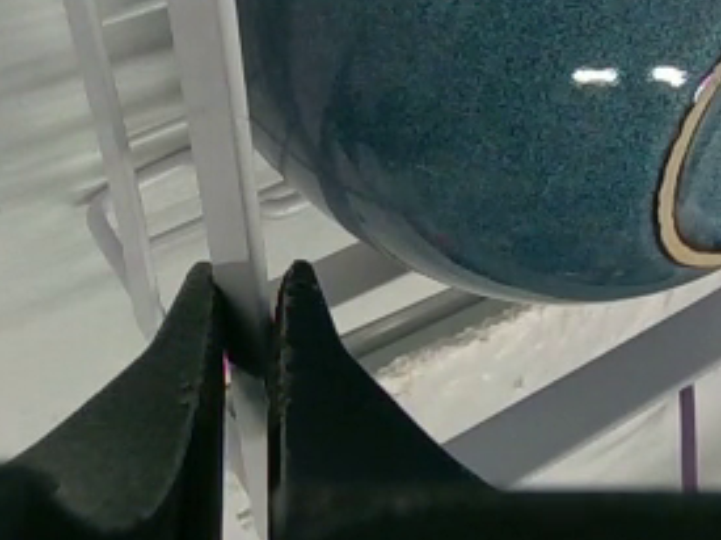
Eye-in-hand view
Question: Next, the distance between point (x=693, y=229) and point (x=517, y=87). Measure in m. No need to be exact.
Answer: 0.04 m.

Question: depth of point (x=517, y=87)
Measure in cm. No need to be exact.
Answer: 13 cm.

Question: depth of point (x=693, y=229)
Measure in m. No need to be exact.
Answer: 0.15 m.

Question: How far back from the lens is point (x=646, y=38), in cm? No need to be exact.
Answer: 12 cm.

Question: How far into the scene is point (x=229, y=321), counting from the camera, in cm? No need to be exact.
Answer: 14 cm.

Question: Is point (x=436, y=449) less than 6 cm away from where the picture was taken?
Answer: No.

